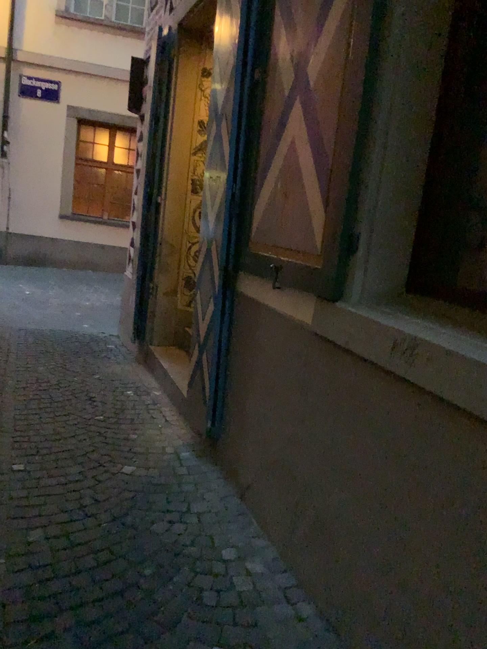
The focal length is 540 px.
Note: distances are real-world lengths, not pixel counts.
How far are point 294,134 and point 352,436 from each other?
1.20 metres

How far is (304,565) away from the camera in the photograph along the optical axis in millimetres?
1988

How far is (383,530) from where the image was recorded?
1.60 m

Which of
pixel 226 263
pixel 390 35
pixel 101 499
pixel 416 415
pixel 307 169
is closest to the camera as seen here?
pixel 416 415

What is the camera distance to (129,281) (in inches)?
185

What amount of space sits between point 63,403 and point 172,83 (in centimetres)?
265

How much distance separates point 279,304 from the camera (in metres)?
2.32

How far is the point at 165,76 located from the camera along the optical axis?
435 centimetres

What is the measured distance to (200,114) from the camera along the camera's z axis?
448 centimetres

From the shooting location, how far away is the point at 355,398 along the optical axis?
1.75 meters

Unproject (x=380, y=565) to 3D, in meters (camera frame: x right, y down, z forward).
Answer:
(0.41, 0.74, 1.60)

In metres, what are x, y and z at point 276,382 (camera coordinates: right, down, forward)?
(0.14, 0.28, 2.29)

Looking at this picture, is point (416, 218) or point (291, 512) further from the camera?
point (291, 512)

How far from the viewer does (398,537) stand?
5.02 feet

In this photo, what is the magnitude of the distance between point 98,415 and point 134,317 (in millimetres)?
1390

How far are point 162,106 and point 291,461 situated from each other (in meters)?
3.30

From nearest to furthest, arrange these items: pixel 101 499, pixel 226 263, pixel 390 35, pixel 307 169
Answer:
pixel 390 35 → pixel 307 169 → pixel 101 499 → pixel 226 263

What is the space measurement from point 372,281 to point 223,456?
149 cm

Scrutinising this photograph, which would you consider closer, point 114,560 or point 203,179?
point 114,560

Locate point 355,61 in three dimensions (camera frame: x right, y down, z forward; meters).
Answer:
(0.38, -0.87, 1.82)

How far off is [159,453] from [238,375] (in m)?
0.75

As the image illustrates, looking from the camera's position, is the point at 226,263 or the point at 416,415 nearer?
the point at 416,415

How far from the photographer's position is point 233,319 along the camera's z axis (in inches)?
109
